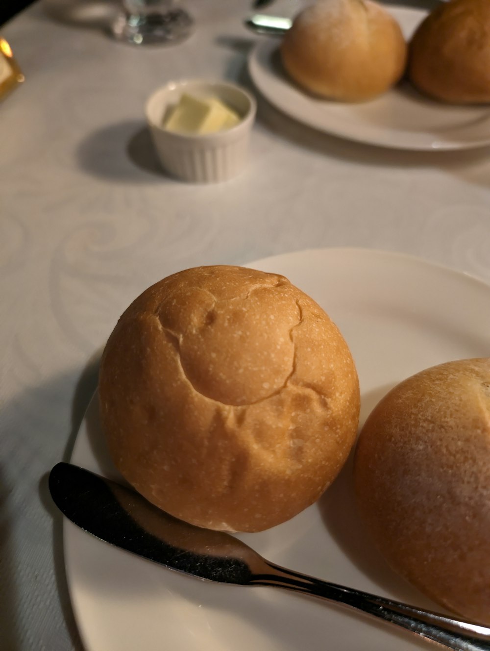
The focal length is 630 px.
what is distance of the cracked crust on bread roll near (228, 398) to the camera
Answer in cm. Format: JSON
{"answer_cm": 21.4}
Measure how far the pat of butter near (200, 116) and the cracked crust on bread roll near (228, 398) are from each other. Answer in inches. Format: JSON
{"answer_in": 7.4}
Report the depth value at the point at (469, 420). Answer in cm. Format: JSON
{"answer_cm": 21.5}
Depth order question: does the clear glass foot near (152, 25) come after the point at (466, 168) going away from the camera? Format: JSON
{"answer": true}
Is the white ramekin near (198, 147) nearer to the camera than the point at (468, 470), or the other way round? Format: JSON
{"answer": "point at (468, 470)"}
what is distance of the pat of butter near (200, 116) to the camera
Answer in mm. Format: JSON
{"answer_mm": 340}
